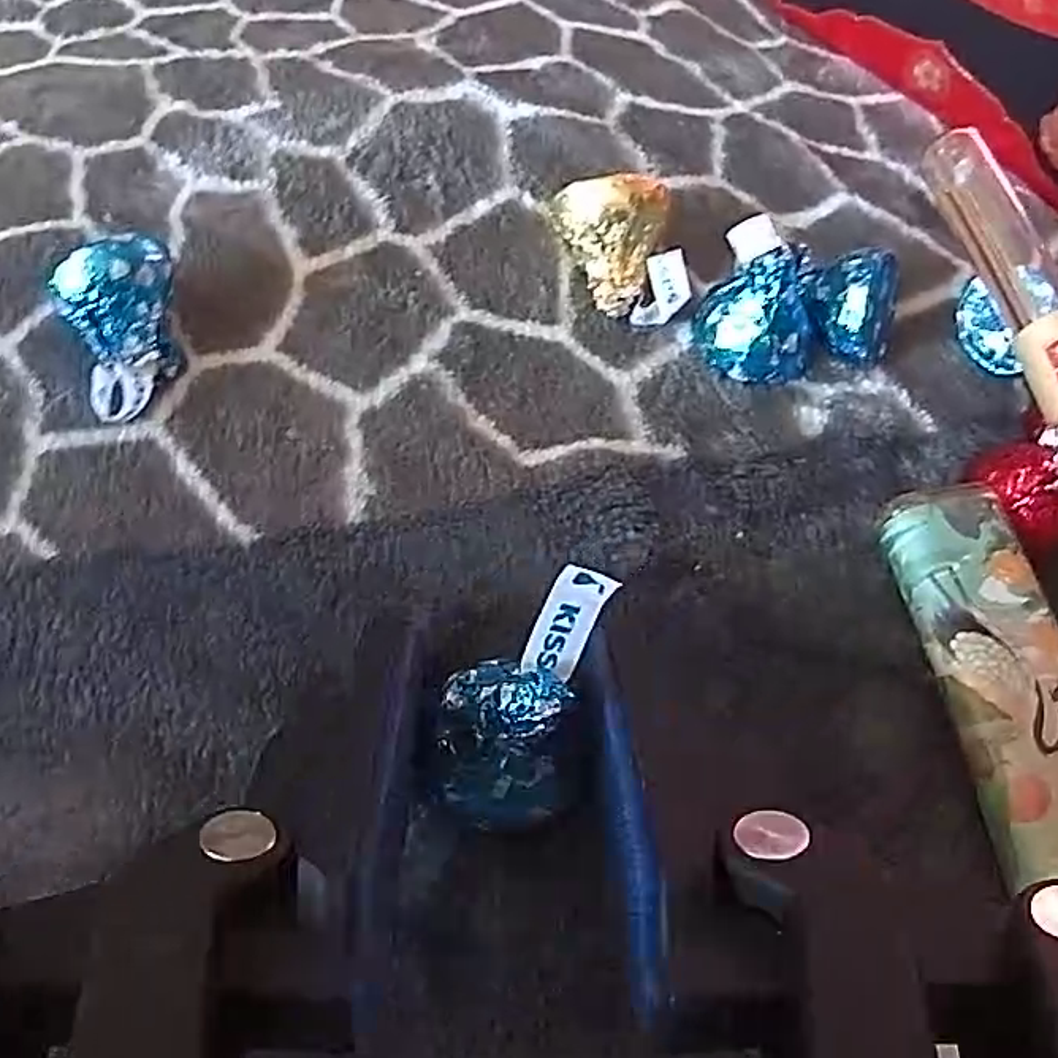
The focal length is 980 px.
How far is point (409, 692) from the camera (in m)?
0.104
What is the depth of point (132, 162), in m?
0.187
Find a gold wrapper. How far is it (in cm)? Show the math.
Location: (613, 217)
Edges: (576, 262), (668, 208)
Size in the image = √((668 - 576)² + (262 - 208)²) = 107 px
Actual size ≈ 2.0 cm
Distance from the camera = focal length × actual size / size in the image = 980 × 2.0 / 107 = 18.3 cm
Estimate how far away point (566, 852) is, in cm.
11.3
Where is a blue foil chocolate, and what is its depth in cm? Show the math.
Location: (507, 754)
Edges: (434, 735), (577, 757)
Size in the image = √((577 - 434)² + (757 - 735)²) = 145 px
Actual size ≈ 1.6 cm
Distance from the camera = focal length × actual size / size in the image = 980 × 1.6 / 145 = 10.8 cm
